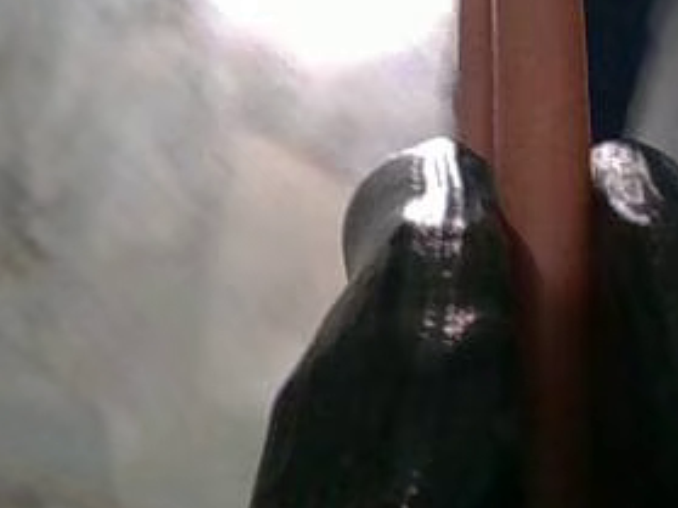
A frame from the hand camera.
Depth check: which is nearer the camera, the spot at (397,258) or the spot at (370,108)?
A) the spot at (397,258)
B) the spot at (370,108)
A) the spot at (397,258)

Depth check: which is nearer the camera, the spot at (275,113) or the spot at (436,307)?
A) the spot at (275,113)
B) the spot at (436,307)
B) the spot at (436,307)

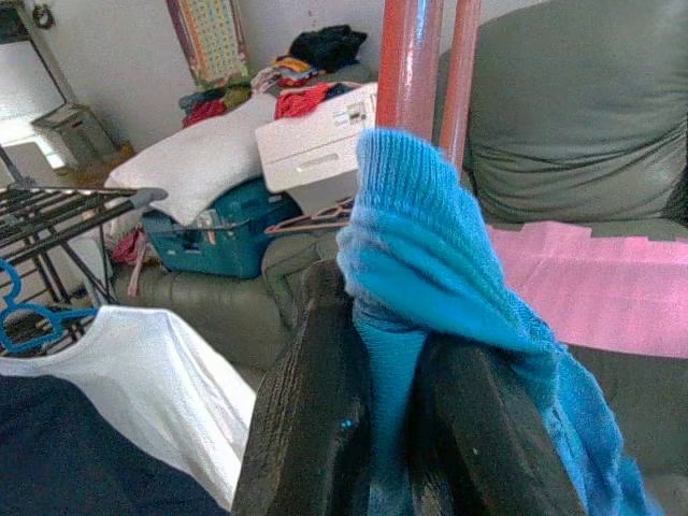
Depth check: which is nearer the camera, the spot at (226,206) or the spot at (169,406)?
A) the spot at (169,406)
B) the spot at (226,206)
A) the spot at (169,406)

Depth check: which is nearer the camera, the spot at (165,317) or the spot at (281,111)?
A) the spot at (281,111)
B) the spot at (165,317)
B) the spot at (165,317)

